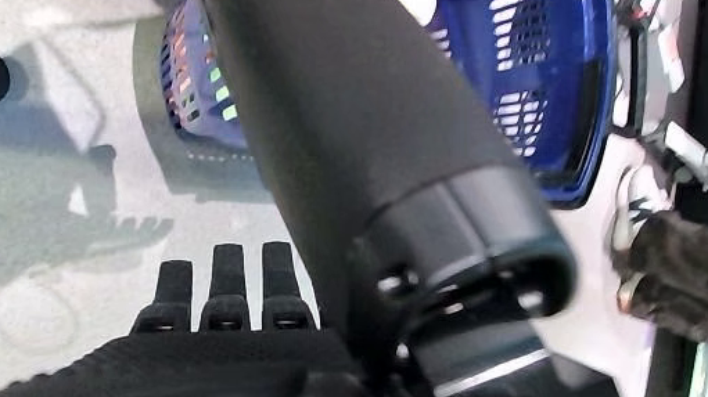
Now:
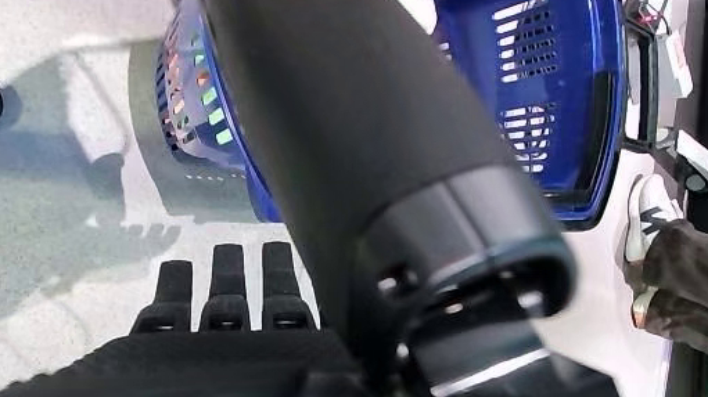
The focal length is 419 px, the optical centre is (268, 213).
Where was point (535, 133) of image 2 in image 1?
[528, 119]
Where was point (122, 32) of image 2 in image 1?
[127, 11]
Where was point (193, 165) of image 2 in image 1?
[195, 144]
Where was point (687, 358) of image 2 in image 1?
[670, 344]
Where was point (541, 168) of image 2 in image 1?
[532, 151]
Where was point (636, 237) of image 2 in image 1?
[624, 226]
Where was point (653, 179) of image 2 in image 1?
[642, 170]
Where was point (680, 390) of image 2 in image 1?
[661, 377]
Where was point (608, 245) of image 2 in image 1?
[597, 233]
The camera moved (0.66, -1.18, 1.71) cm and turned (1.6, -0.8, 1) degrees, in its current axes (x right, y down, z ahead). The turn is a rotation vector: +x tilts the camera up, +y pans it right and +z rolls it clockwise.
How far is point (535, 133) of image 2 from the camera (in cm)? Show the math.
Match in image 1: (528, 119)
Lens distortion: small
Without the rotation = (528, 119) rotated by (-1.6, 0.8, -1) degrees = (533, 126)
Shift in y = 126 − 133 = -7 px, too small to triangulate
Depth ≈ 48.0 cm
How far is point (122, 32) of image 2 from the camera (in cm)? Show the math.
Match in image 1: (127, 11)
Lens distortion: small
Without the rotation = (127, 11) rotated by (-1.6, 0.8, -1) degrees = (132, 29)
Shift in x = 132 − 122 = 10 px
Pixels from centre = 132 − 268 = -136 px
Depth = (focal length × move right − pixels from centre × move ahead) / shift = (419 × 0.66 − (-136) × 1.71) / 10 = (276.54 − (-232.56)) / 10 = 509.1 / 10 = 50.9 cm
